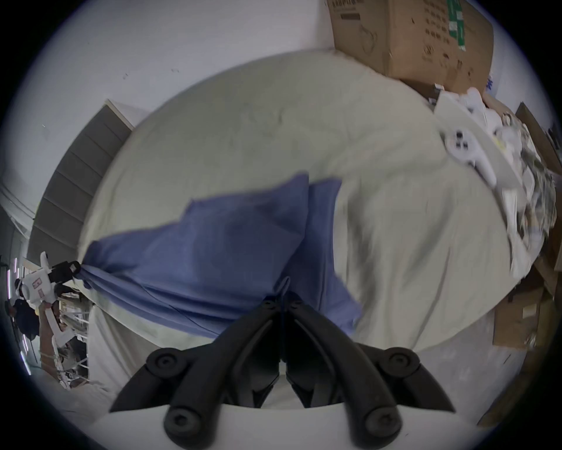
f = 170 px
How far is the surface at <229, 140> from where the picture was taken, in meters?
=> ~0.276m
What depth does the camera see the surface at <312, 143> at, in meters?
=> ~0.225m
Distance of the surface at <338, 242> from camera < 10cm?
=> no
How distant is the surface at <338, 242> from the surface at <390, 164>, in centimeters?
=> ~13.5cm
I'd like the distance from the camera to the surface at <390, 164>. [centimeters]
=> ~18.3cm
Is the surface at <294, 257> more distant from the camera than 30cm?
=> no
